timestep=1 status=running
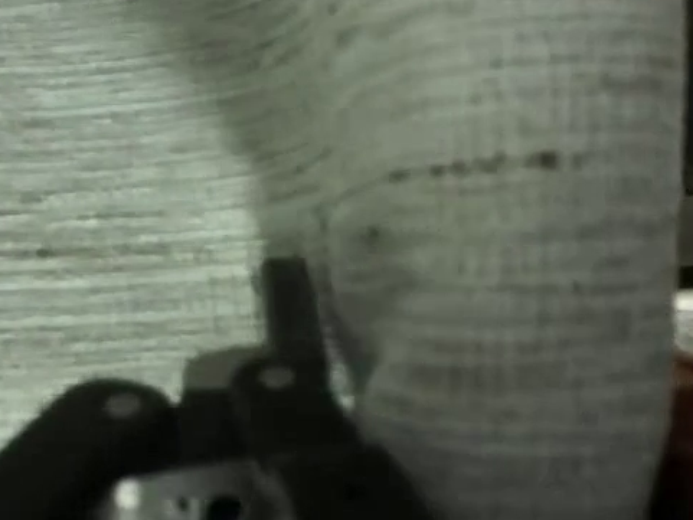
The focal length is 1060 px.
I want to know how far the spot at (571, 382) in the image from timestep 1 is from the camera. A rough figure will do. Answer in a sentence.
In camera coordinates, the spot at (571, 382) in the image from timestep 1 has a depth of 12 centimeters.
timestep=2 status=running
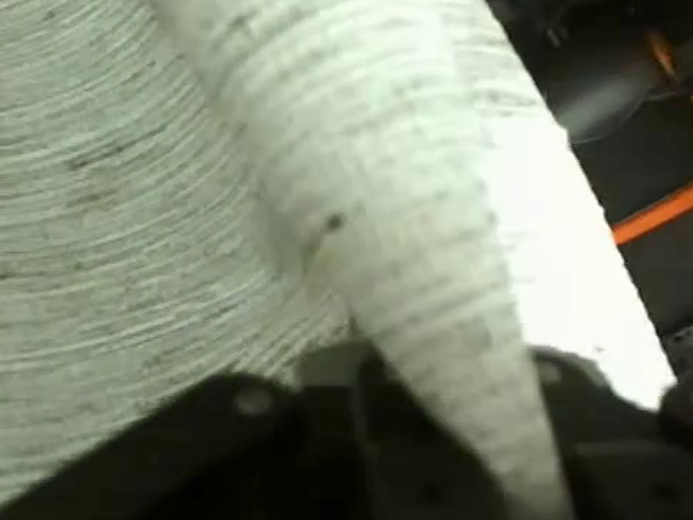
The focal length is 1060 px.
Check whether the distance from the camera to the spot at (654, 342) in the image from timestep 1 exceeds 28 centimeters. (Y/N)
N
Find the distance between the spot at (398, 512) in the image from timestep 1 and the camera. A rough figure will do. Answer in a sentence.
From the look of it, the spot at (398, 512) in the image from timestep 1 is 10 centimeters from the camera.
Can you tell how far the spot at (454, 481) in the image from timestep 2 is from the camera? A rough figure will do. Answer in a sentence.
Relative to the camera, the spot at (454, 481) in the image from timestep 2 sits at a depth of 10 centimeters.
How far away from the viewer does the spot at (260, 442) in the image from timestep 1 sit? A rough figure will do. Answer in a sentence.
The depth of the spot at (260, 442) in the image from timestep 1 is 11 centimeters.
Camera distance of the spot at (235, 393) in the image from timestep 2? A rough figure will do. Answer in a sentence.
The spot at (235, 393) in the image from timestep 2 is at a depth of 12 centimeters.
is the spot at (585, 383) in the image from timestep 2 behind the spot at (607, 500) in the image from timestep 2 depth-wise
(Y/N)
Y
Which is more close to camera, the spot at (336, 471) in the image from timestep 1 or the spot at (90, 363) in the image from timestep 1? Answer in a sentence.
Looking at the spot at (336, 471) in the image from timestep 1 and the spot at (90, 363) in the image from timestep 1, the camera sits closer to the spot at (336, 471) in the image from timestep 1.
